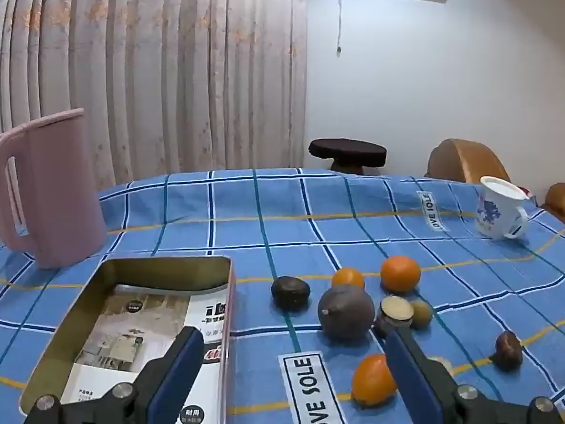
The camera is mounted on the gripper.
Picture this frame reflected across its vertical center line. On which side of the big purple fruit near [345, 312], right or left, does the pink jug land?
=> Right
Which side of centre would the pink jug appear on in a copy of this photo wrongly mirrored left-to-right twice, left or right?
=> Left
In Hebrew reading order, which of the dark red fruit near [508, 349] or the big purple fruit near [345, 312] would be read first?
=> The dark red fruit
Moving a pointer rightward across the image, is the dark round fruit near [290, 292] reached after the dark red fruit near [508, 349]?
=> No
